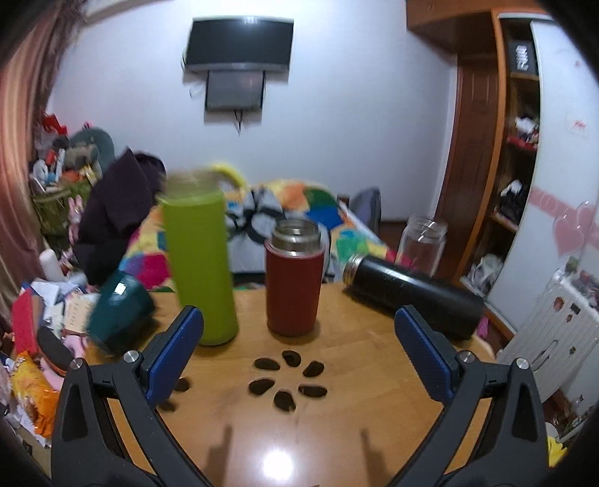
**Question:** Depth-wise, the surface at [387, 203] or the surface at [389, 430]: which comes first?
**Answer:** The surface at [389, 430].

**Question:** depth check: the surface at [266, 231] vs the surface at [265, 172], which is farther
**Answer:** The surface at [265, 172].

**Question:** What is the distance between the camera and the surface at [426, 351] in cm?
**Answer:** Approx. 7.6cm.

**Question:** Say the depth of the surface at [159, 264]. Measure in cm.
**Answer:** Approx. 49.6cm.

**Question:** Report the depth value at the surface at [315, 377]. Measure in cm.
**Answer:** Approx. 20.2cm.

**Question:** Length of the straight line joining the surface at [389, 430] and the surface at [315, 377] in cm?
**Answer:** Approx. 9.4cm.

